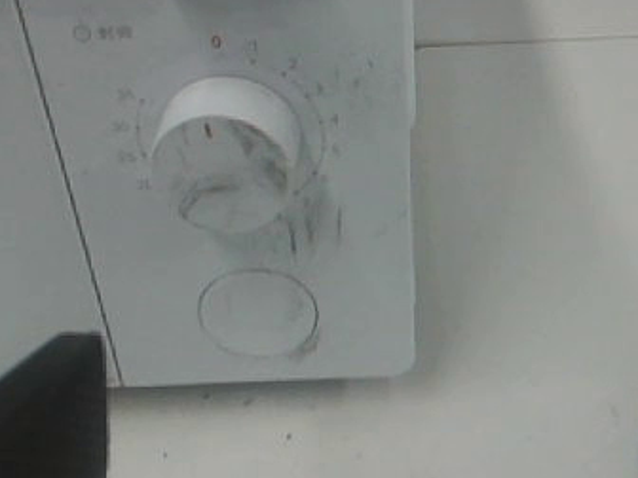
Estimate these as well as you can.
From where the picture was taken, pixel (354, 101) is about 241 millimetres away.
Along the optical axis, pixel (610, 2) is offset behind pixel (441, 245) by 156 millimetres.
Straight-line distance, pixel (488, 319) to pixel (610, 2): 274 millimetres.
The distance from the camera to pixel (540, 306) comes out to 351 millimetres.
The real-world distance between pixel (540, 306) and pixel (354, 101) is approximately 145 millimetres.
From the camera's viewpoint, the farther of pixel (488, 319) and pixel (597, 46) is pixel (597, 46).
